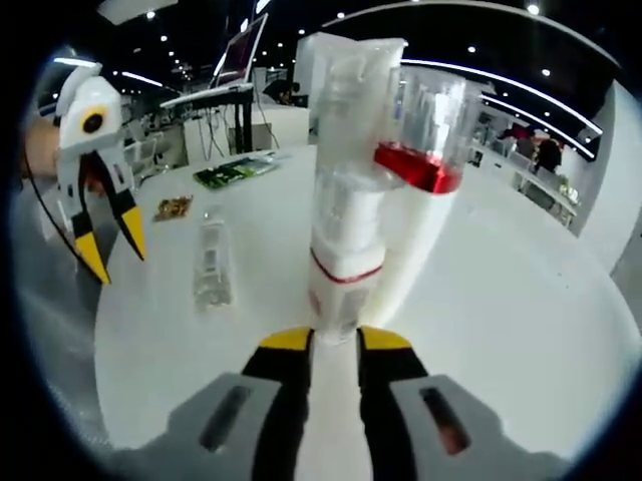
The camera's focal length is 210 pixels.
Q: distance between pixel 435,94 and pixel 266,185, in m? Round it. Roughly 0.31m
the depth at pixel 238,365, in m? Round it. Roughly 0.12m
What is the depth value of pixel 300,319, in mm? Roughly 156mm
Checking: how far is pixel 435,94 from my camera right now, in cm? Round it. Roughly 6cm
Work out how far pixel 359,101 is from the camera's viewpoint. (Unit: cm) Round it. Roughly 9cm
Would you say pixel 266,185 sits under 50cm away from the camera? Yep
